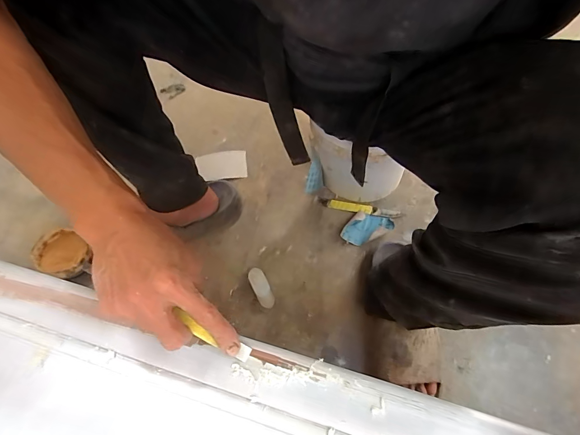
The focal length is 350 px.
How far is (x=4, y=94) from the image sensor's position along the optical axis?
28.9cm

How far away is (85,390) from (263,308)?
0.984 ft

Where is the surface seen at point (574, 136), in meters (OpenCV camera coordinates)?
(0.125, -0.036, 0.149)

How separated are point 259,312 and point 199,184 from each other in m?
0.242

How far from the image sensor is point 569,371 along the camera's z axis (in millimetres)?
501

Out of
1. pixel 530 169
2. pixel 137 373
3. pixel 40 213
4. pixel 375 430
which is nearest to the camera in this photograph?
pixel 530 169

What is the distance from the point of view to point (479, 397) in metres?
0.502

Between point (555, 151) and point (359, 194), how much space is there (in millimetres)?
504

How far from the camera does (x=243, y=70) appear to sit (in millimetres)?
465

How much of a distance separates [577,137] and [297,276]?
1.669ft

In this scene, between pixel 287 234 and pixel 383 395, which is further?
pixel 287 234

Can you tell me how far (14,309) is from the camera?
38.6 cm

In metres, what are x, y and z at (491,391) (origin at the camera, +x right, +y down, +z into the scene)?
(0.296, 0.255, 0.502)

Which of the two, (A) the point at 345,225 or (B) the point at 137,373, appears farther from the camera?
(A) the point at 345,225

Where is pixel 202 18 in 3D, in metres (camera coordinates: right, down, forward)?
(-0.101, -0.233, 0.422)

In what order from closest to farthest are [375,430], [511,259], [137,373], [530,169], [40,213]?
[530,169]
[511,259]
[375,430]
[137,373]
[40,213]

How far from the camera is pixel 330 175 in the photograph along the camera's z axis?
64.9 centimetres

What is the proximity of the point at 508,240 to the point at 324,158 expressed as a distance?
46.0cm

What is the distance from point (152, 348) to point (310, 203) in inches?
16.28

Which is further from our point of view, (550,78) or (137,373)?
(137,373)

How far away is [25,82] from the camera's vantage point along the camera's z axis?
296 millimetres

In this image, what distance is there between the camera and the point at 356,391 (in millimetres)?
313

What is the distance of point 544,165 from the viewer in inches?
6.29
